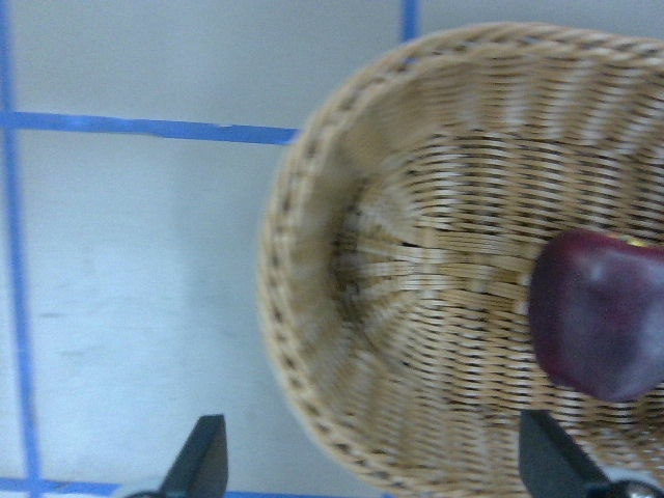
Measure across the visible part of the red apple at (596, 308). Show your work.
True size ~ 8.5 cm
Opposite edges: (596, 231), (596, 396)
Size in pixels = 396 - 231 = 165 px
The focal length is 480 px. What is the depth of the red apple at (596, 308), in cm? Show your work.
Distance = focal length * true size / size in pixels = 480 * 8.5 / 165 = 24.7 cm
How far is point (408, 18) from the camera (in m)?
0.275
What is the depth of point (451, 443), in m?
0.267
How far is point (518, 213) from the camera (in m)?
0.285
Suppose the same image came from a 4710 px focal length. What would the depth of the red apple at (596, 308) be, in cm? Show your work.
Distance = focal length * true size / size in pixels = 4710 * 8.5 / 165 = 242.6 cm
